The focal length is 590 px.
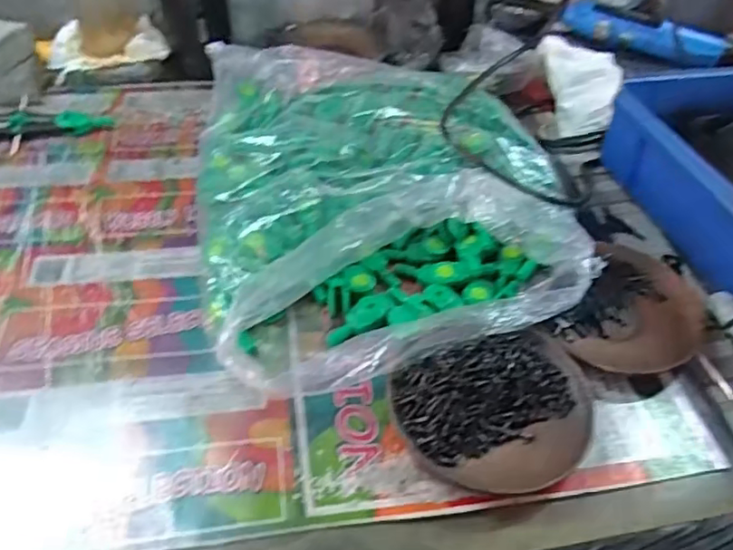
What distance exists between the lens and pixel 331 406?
346 mm

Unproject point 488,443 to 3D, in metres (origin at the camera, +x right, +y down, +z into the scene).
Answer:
(0.068, 0.093, 0.325)

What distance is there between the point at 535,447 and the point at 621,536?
0.191 ft

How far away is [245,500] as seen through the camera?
0.304m

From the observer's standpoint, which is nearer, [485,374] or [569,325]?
[485,374]

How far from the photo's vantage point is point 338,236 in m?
0.391

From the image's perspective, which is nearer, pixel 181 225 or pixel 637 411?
pixel 637 411

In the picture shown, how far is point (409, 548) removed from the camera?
29.2cm

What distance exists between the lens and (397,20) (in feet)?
2.162

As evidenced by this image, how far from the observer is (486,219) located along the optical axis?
41.3 centimetres

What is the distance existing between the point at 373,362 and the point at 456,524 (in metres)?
0.097

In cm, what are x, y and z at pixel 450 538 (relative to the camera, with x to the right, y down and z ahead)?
(4.3, 13.3, 29.7)

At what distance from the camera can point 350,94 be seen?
20.06 inches

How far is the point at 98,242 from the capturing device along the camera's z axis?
0.437 m

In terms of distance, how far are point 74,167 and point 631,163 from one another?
47.0 cm

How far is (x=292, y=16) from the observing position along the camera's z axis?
0.674 metres

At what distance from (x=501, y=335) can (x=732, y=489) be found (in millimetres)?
148

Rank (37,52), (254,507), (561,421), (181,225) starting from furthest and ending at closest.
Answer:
(37,52) > (181,225) > (561,421) > (254,507)

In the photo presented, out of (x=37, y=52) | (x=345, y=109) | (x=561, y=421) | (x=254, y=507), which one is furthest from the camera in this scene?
(x=37, y=52)

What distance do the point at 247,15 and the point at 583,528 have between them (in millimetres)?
618

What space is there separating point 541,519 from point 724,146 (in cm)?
36.9

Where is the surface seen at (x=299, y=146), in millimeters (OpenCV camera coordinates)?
(-52, -100, 456)

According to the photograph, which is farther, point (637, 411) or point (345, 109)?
point (345, 109)
